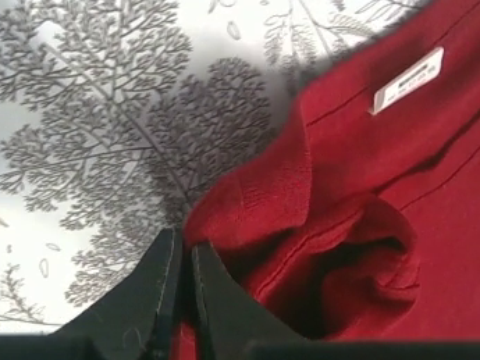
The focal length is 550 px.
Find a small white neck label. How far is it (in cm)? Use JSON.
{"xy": [423, 71], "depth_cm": 18.9}
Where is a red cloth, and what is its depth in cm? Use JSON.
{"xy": [475, 210], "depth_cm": 26.6}
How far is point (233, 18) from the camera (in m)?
0.156
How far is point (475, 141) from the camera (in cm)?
22.8
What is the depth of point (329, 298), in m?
0.195
